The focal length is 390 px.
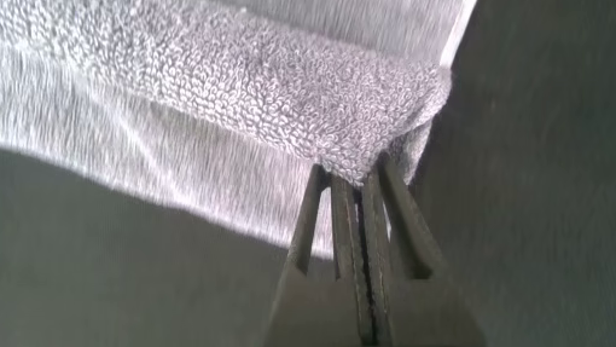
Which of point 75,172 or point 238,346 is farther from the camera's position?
point 238,346

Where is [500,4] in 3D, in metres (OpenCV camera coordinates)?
(0.078, -0.068, 0.154)

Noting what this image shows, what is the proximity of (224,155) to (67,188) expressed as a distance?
0.301ft

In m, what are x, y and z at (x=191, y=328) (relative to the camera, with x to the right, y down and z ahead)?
(-0.071, 0.095, 0.243)

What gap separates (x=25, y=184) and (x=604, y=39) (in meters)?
0.287

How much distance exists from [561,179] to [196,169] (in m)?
0.176

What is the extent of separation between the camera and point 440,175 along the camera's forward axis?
0.184m

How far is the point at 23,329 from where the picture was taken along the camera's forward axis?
261 millimetres

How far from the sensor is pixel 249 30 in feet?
0.541

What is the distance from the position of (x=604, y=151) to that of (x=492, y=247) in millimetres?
67

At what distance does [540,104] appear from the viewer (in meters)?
0.166

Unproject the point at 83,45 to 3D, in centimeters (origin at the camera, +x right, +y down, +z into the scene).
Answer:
(-9.7, -5.5, 17.2)

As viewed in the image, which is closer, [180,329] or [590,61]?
[590,61]

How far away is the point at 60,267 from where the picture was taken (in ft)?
0.776

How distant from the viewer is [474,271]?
7.94 inches

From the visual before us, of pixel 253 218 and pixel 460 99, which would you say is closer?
pixel 460 99

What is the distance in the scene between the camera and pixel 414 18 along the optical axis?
16.3cm

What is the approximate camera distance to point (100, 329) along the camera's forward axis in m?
0.253

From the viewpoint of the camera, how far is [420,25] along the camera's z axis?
163 mm

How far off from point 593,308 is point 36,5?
305 mm

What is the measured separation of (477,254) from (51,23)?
8.87 inches

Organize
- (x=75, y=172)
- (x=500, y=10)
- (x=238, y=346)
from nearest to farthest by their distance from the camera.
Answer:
(x=500, y=10), (x=75, y=172), (x=238, y=346)

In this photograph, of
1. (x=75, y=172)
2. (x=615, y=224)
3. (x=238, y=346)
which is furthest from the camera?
(x=238, y=346)
